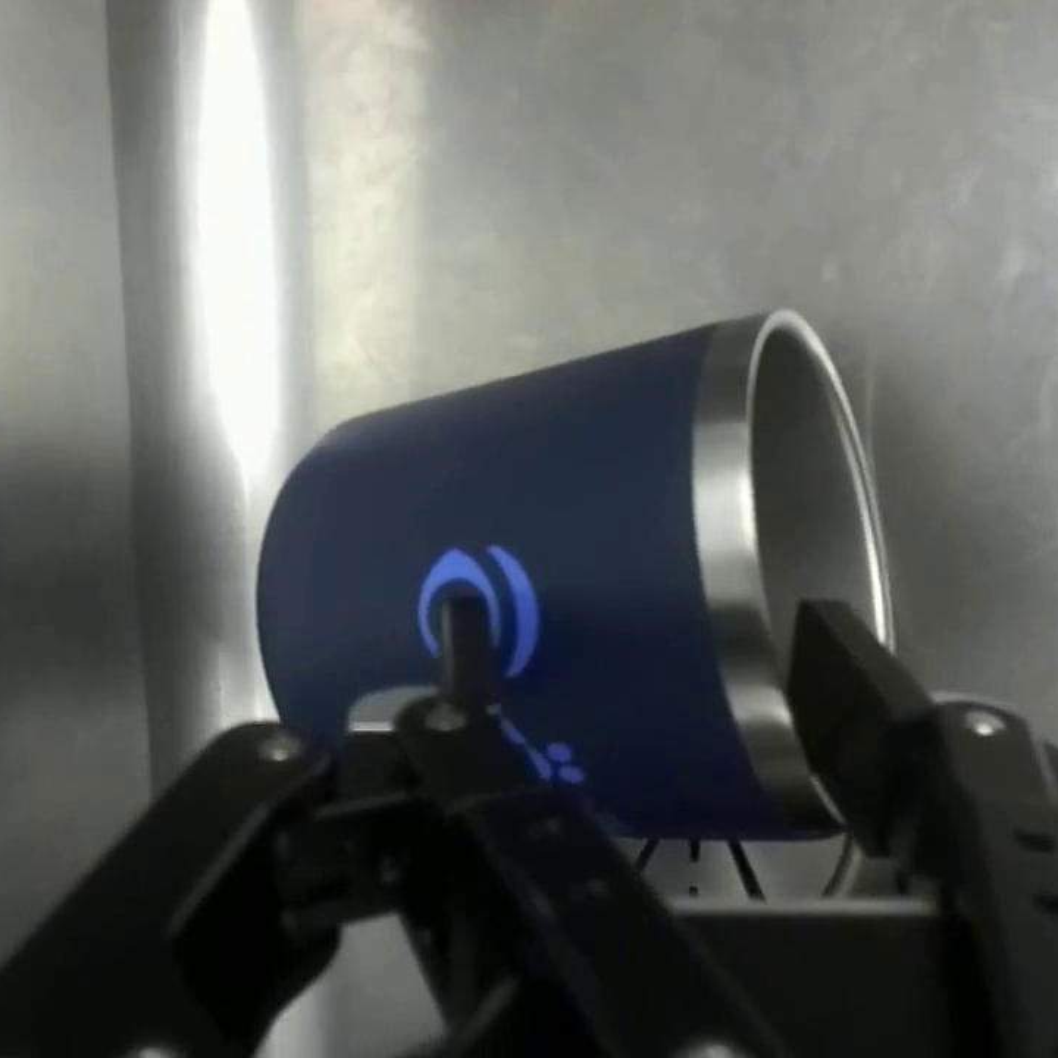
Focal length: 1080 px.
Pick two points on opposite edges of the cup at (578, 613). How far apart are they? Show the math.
Physical size ≈ 11.3 cm
Endpoints: (266, 670), (884, 558)
Size in the image = √((884 - 266)² + (670 - 558)²) = 628 px
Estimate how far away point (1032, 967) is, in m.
0.08
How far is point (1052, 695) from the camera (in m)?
0.18
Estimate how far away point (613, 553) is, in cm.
15.3
